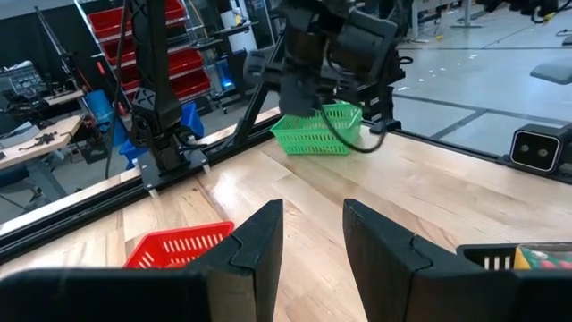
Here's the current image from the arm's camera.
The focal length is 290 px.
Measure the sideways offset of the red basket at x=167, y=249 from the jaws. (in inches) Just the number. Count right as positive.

-6

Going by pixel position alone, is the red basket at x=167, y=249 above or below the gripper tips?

below

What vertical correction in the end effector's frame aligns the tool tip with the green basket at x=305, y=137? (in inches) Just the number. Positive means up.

-3

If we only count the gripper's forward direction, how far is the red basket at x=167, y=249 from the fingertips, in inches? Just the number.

7

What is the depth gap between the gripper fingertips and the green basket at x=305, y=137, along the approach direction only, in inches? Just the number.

16

